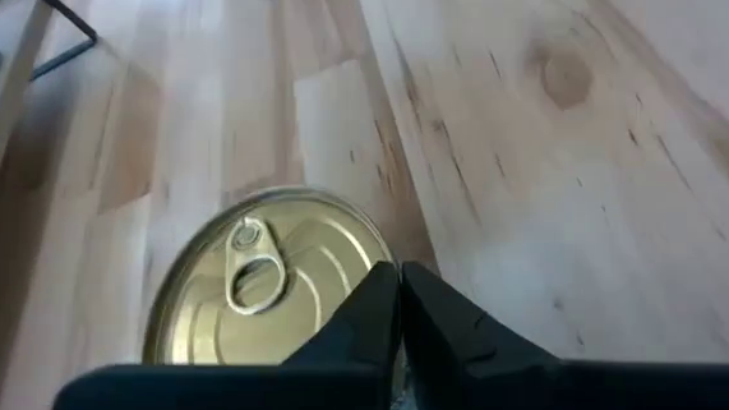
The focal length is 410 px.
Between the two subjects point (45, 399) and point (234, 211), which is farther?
point (45, 399)

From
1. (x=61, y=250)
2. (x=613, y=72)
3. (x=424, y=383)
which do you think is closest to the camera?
(x=424, y=383)

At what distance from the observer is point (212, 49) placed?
0.255m

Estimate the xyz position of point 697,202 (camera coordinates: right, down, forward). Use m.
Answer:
(0.098, -0.001, 0.121)

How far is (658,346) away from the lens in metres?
0.109

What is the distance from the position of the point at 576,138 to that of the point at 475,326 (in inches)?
3.99

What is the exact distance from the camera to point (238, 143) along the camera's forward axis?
0.207 m

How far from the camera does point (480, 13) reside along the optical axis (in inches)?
7.35

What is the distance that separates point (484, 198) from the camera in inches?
5.75

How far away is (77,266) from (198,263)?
12.0 cm

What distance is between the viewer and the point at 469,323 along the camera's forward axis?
7.0cm

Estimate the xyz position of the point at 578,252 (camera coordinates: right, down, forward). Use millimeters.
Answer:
(66, 15, 127)

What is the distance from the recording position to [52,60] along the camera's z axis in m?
0.329

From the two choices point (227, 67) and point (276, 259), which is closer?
point (276, 259)

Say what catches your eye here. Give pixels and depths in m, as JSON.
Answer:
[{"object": "gold-lidded tin", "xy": [264, 295], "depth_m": 0.124}]

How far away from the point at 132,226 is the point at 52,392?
0.080 metres

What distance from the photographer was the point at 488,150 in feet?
0.505

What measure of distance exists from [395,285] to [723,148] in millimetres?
114
